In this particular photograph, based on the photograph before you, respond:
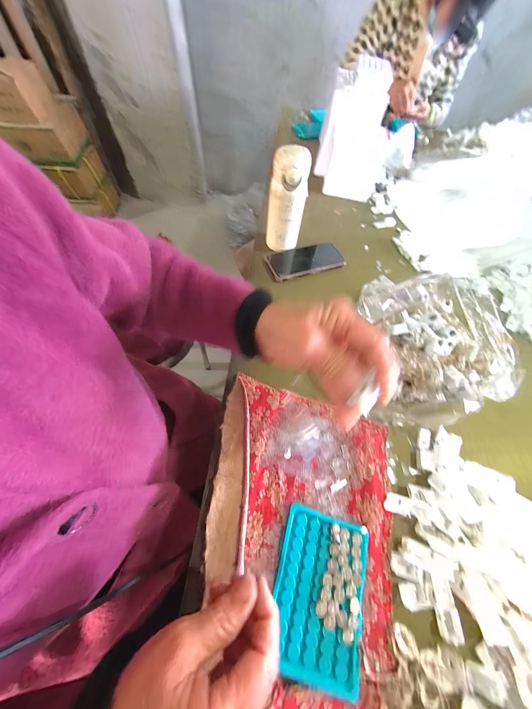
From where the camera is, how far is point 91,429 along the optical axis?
0.203 metres

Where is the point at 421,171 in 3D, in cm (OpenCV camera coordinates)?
(48.6, -57.3, 71.4)

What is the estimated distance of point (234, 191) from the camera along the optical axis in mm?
1542

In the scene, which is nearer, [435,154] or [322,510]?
[322,510]

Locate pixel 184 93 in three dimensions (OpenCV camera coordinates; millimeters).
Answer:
(-447, -1435, 1257)

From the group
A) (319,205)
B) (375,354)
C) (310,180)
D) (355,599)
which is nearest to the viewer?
(375,354)

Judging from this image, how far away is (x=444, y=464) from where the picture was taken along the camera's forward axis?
0.313m

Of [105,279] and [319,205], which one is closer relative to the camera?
[105,279]

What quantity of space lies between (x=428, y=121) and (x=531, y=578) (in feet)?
4.847

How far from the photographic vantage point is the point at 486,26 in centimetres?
97.9

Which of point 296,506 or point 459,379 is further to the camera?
point 459,379

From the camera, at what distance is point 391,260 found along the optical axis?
1.816 ft

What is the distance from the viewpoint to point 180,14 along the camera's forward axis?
1.139 meters

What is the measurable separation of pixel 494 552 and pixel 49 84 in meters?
2.453

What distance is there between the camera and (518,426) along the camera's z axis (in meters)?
0.376

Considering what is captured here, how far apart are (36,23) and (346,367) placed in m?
2.326

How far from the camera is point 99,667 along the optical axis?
166mm

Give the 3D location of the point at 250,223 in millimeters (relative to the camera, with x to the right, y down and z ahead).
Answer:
(-93, -800, 1397)

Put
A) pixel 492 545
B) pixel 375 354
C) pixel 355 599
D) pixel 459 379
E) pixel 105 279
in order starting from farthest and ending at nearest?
pixel 459 379, pixel 492 545, pixel 355 599, pixel 105 279, pixel 375 354

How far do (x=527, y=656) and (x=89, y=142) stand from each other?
7.819 feet

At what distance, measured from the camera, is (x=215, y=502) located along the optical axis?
0.902 ft

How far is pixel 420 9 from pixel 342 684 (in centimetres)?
167.3

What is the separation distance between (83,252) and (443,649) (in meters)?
0.508
